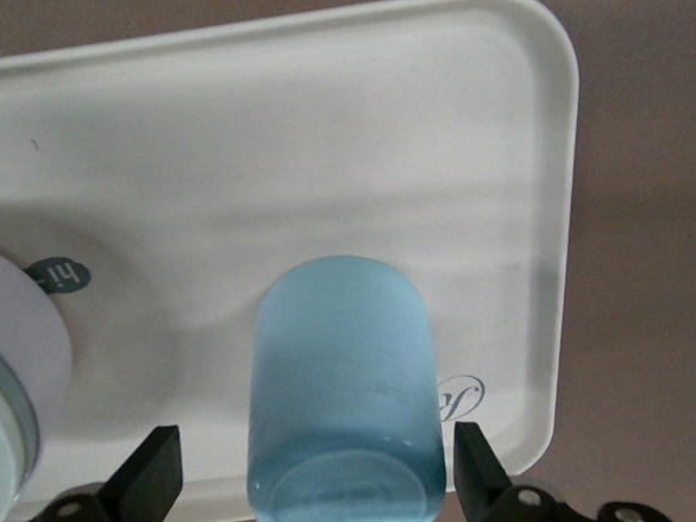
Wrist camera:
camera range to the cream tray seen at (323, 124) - 16.2 centimetres.
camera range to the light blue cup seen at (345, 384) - 12.7 centimetres.
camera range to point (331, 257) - 18.5 centimetres.
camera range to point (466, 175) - 17.2 centimetres.
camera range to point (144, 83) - 15.4 centimetres.
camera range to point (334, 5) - 14.8 centimetres.
